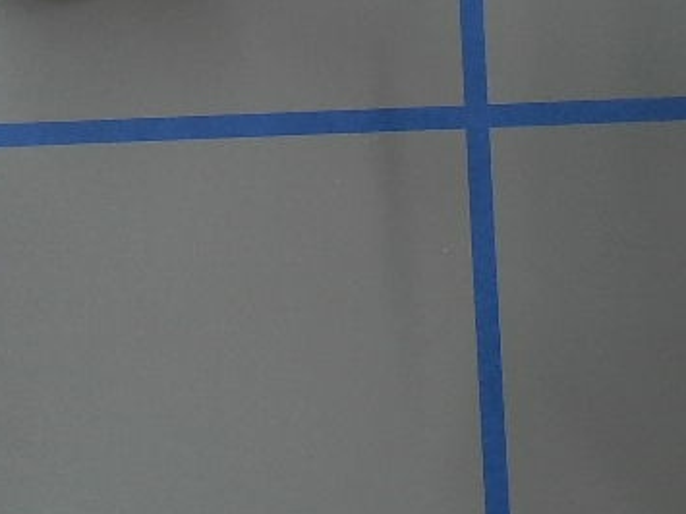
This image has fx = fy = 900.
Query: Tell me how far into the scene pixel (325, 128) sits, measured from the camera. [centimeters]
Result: 37.3
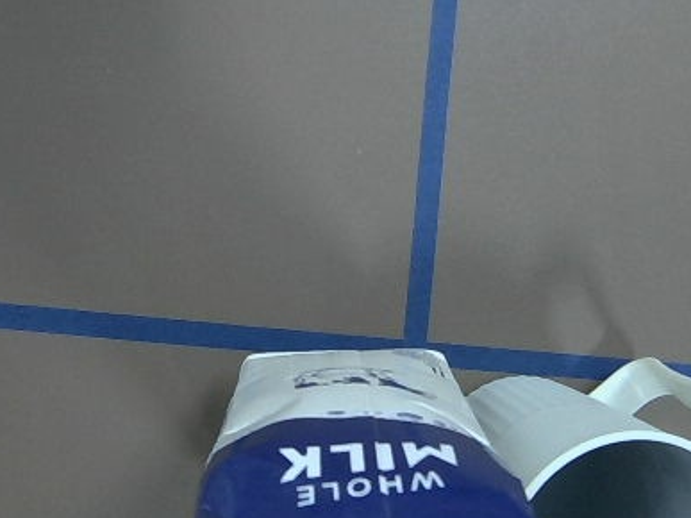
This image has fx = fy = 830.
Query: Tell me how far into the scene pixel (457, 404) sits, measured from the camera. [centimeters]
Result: 21.1
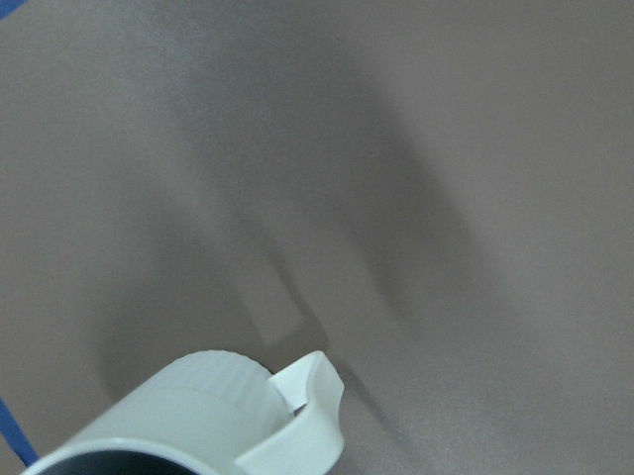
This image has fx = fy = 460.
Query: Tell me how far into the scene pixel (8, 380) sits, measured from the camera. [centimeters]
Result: 23.2
